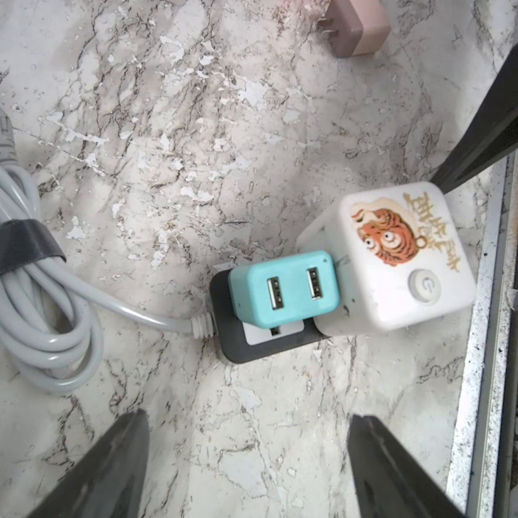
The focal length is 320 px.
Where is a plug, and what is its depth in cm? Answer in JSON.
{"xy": [286, 290], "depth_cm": 13.4}
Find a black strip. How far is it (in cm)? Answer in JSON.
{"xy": [19, 244], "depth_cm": 16.0}
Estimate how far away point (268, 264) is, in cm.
13.5
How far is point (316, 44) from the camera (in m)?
0.295
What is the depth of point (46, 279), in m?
0.164
